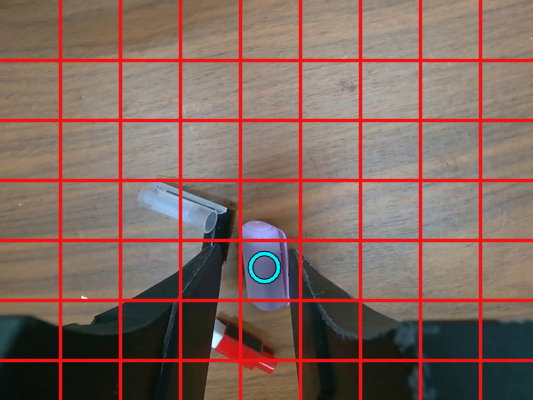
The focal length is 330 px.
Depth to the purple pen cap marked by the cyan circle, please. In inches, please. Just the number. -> 6.1
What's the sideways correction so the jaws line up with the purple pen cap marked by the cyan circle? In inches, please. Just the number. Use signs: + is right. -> 0.2
